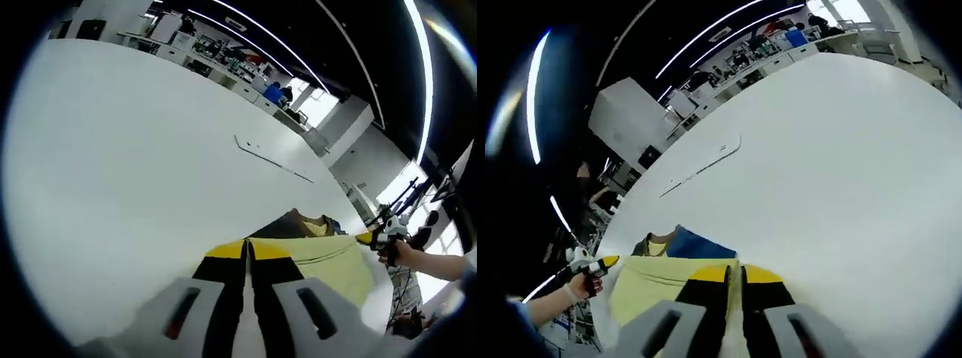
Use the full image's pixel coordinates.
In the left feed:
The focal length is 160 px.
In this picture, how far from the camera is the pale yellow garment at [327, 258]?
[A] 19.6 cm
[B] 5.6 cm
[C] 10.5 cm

A

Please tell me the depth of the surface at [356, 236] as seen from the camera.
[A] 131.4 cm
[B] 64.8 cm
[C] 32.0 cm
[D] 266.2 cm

C

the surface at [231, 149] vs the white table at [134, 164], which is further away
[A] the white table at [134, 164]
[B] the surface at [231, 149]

B

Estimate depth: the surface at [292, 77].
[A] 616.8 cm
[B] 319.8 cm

A

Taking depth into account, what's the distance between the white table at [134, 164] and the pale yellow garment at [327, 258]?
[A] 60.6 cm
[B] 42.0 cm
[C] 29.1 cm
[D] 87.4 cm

C

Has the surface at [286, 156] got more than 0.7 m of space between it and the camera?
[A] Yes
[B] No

B

